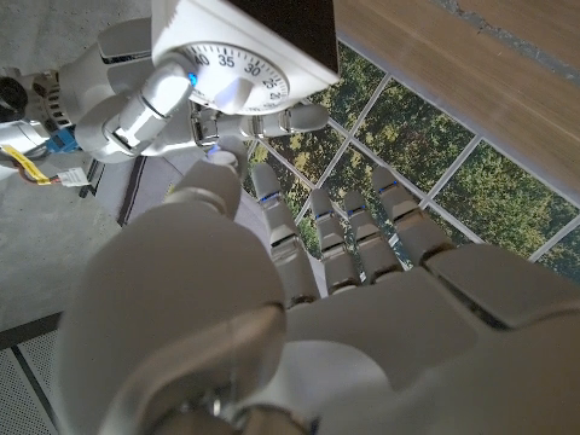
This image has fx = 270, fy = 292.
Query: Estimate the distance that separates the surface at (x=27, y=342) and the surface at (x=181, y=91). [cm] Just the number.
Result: 169.0
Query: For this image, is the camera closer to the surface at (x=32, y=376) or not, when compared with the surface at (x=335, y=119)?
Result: no
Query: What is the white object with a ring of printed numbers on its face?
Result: A dial timer
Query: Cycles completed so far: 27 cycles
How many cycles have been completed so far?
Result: So far, 27 cycles have been completed.
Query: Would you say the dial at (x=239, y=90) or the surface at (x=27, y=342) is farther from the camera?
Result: surface at (x=27, y=342)
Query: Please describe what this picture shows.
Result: Two pale robotic hands are seen at close range, one of them by a white device with a numbered dial, above a surface with a leafy pattern divided by pale lines.
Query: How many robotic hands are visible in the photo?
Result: There are two robotic hands visible.
